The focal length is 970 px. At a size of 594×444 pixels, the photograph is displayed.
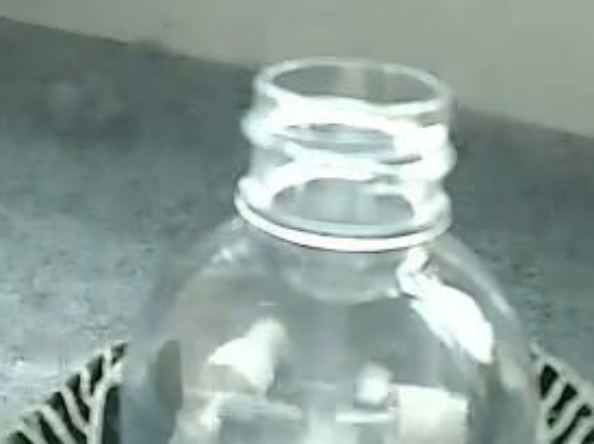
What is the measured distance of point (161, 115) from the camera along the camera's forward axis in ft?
1.51

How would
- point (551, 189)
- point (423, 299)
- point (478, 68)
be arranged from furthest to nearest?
1. point (478, 68)
2. point (551, 189)
3. point (423, 299)

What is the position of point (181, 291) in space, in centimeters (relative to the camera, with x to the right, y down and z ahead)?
(-1.3, 0.8, 11.3)

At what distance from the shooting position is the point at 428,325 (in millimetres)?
103

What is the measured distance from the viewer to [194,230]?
0.38m

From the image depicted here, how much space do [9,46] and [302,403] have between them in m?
0.46

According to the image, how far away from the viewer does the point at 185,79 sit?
49.5 centimetres

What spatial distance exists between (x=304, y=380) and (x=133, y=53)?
442 millimetres

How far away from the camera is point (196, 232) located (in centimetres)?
38.3

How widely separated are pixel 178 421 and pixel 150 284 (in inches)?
9.97

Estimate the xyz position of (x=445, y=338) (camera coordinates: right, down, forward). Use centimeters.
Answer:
(1.6, 1.2, 10.3)

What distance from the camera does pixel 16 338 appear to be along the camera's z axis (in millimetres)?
329

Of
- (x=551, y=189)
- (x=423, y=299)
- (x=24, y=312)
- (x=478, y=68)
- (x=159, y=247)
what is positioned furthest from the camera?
(x=478, y=68)

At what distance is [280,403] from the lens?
3.96 inches

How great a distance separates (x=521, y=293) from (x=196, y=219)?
0.423ft

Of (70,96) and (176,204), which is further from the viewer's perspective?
(70,96)

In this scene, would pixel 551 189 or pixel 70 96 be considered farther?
pixel 70 96

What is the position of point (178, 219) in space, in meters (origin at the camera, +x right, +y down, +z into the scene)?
(-0.047, -0.001, 0.390)

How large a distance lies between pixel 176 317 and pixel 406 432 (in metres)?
0.03

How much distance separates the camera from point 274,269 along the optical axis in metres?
0.10

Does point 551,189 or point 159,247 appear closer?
point 159,247

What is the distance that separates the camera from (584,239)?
38.8cm
